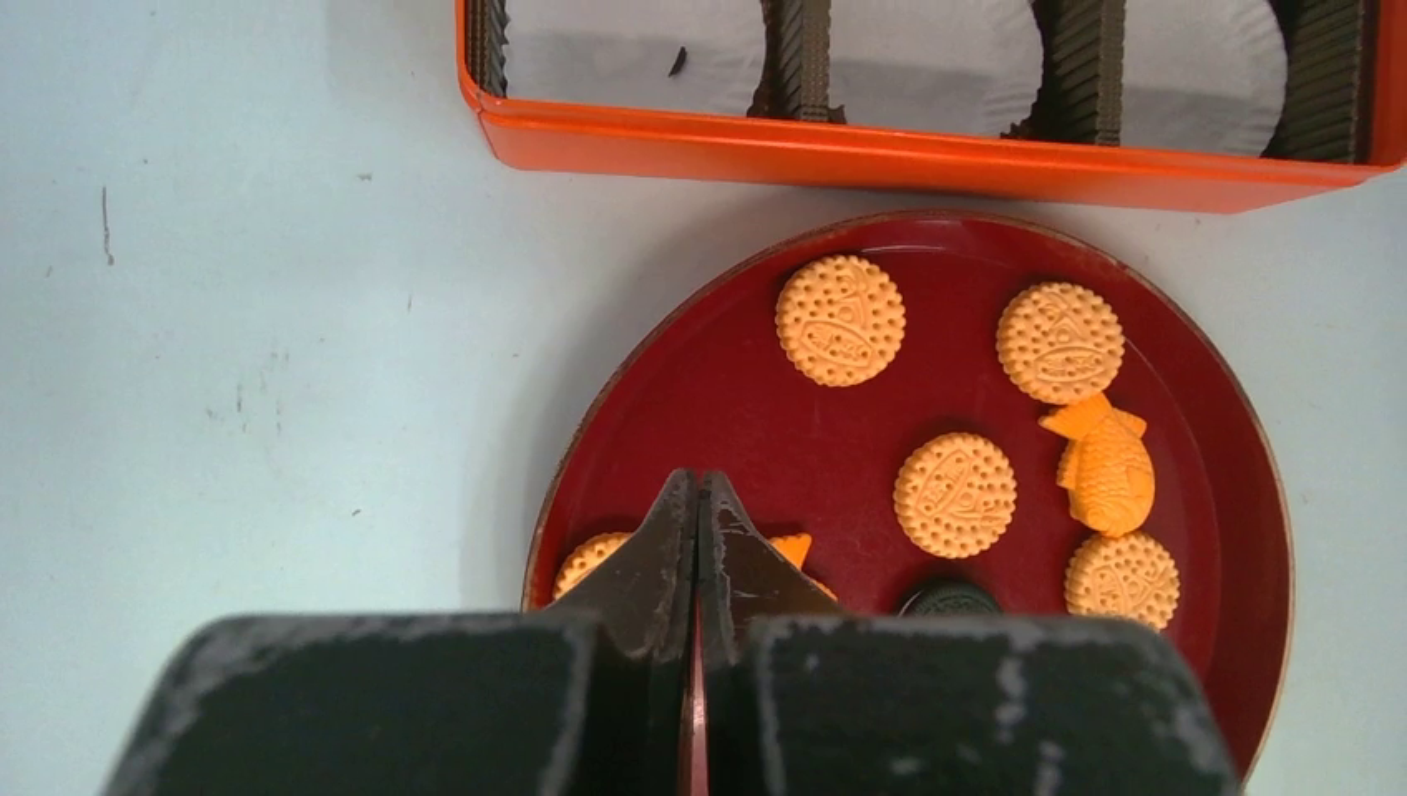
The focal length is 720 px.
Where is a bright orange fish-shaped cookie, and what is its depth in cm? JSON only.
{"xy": [1105, 465], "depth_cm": 27.5}
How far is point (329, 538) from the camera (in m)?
0.250
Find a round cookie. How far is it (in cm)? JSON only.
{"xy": [837, 302], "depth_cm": 26.0}
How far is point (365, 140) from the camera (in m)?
0.246
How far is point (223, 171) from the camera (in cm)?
23.9
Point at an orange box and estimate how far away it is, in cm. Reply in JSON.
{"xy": [550, 136], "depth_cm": 21.4}
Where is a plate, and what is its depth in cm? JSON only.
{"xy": [705, 405], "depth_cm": 26.3}
